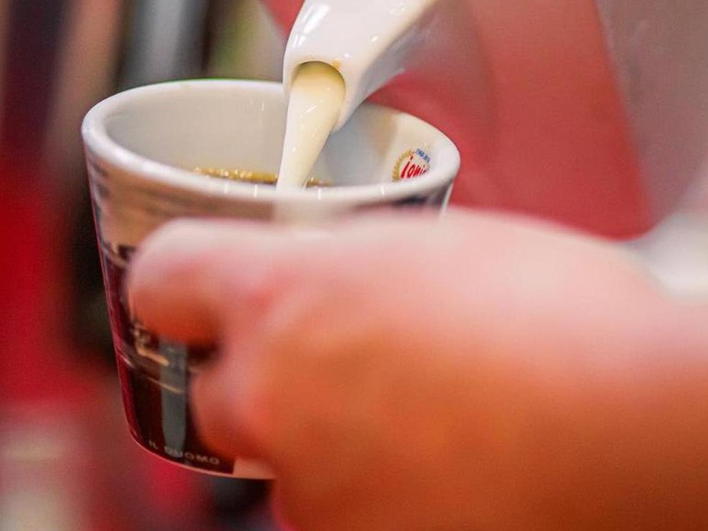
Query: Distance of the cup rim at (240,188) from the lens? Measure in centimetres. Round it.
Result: 36 cm
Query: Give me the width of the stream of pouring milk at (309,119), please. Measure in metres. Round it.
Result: 0.01 m
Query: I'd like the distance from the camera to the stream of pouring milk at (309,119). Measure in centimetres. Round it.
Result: 40 cm
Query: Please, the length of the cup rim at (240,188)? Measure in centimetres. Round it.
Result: 8 cm
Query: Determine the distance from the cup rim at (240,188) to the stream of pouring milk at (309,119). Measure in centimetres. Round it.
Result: 4 cm
